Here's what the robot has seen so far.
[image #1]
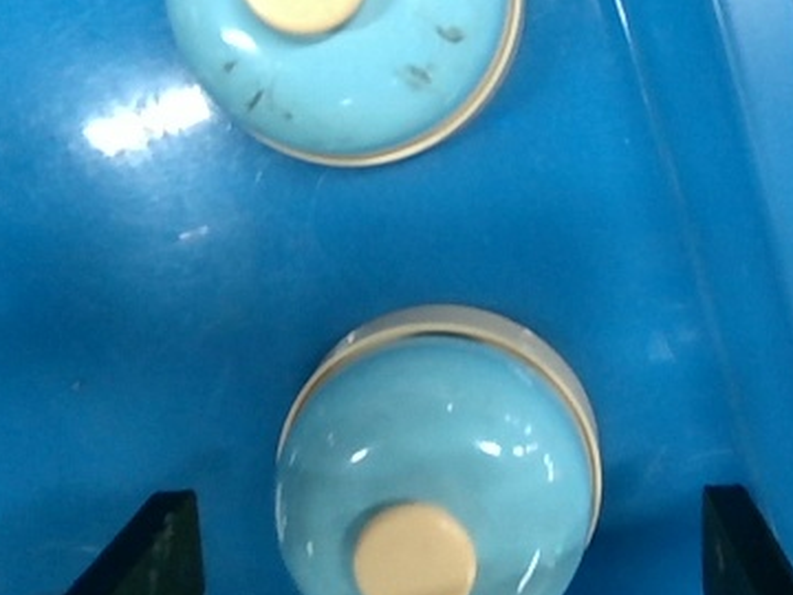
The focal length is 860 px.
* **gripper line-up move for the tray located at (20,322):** left 92 millimeters / up 30 millimeters
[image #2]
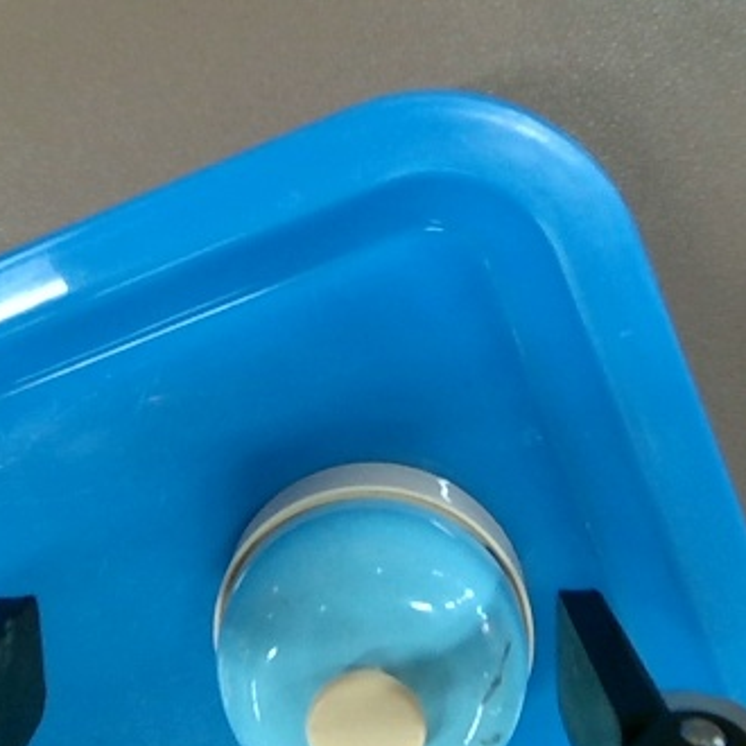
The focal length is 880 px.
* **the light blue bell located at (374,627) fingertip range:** 20 millimeters
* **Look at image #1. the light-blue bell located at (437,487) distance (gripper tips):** 26 millimeters
